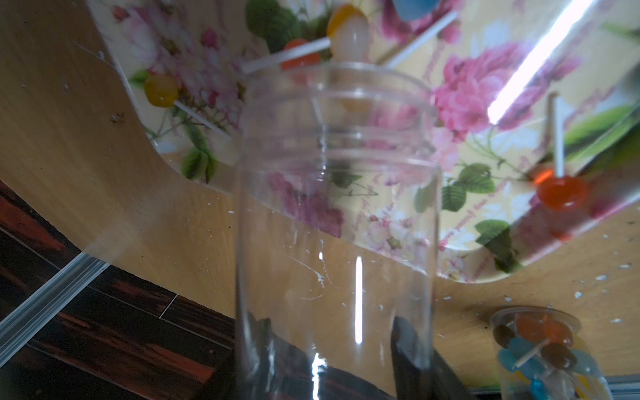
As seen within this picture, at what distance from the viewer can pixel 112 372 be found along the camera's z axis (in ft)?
1.39

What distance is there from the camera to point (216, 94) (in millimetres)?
107

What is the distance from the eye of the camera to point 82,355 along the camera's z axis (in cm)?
42.7

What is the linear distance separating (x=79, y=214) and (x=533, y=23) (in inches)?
17.38

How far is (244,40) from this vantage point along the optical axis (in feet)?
0.29

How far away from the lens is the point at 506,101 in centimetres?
7.8

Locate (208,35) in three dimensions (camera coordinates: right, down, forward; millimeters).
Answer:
(-48, -63, 90)

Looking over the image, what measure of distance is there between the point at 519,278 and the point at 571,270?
0.080ft

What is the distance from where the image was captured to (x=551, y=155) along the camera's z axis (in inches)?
3.37

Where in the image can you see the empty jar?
[335,207]

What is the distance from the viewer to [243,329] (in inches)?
2.81

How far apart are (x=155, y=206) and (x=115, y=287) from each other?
0.46m

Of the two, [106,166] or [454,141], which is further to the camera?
[106,166]

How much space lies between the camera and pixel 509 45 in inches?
2.67

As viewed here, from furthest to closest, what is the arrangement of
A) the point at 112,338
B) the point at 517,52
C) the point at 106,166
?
the point at 112,338 → the point at 106,166 → the point at 517,52

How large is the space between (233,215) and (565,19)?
0.647 ft

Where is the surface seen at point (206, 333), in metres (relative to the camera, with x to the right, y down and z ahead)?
(-0.270, 0.272, 0.497)

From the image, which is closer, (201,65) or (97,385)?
(201,65)
